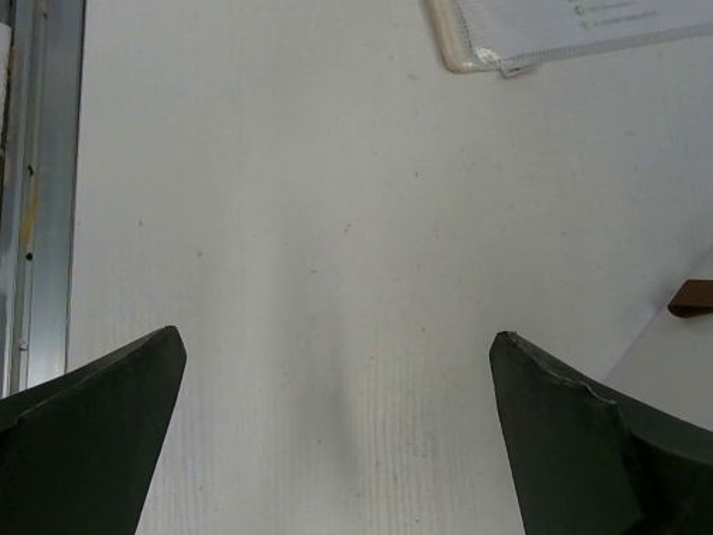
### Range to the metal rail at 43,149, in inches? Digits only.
12.8

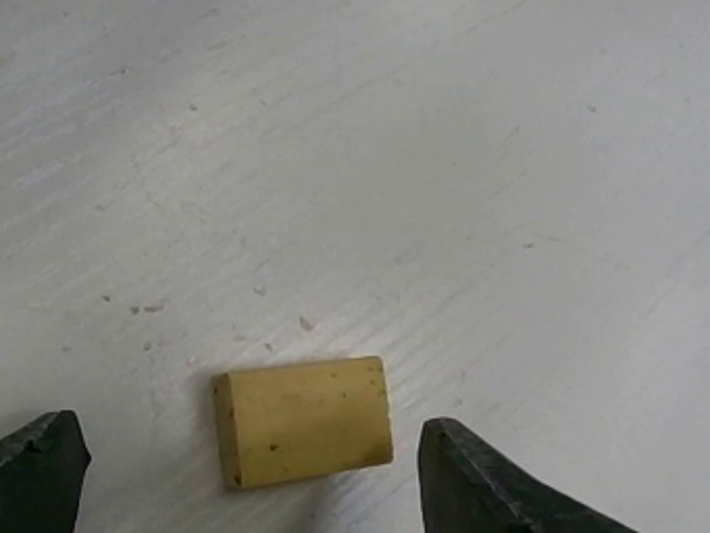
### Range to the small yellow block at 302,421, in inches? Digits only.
6.1

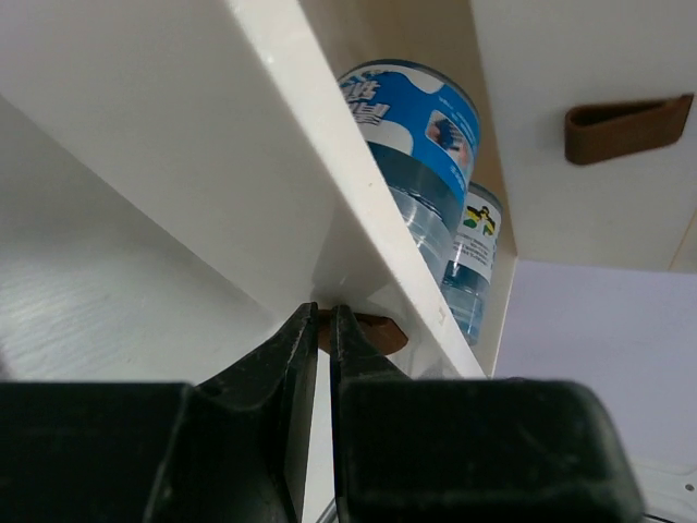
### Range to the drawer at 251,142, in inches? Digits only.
3.3

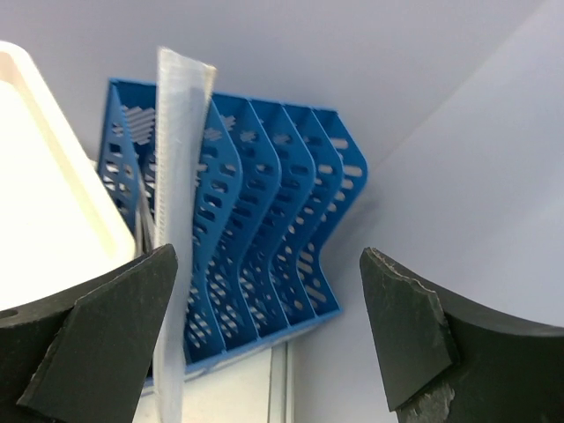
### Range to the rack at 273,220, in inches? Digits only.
19.2

